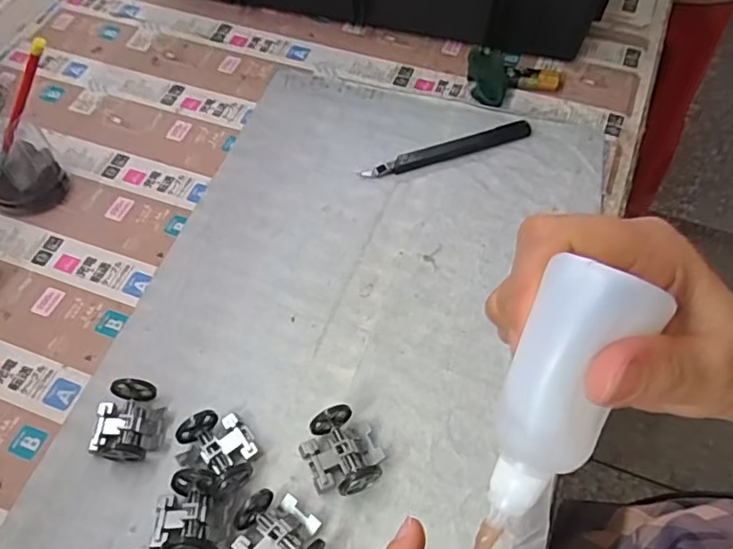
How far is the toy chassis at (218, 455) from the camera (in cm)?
34.6
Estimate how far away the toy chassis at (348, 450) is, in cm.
34.1
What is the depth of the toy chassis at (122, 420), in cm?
35.4
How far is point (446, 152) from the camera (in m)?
0.469
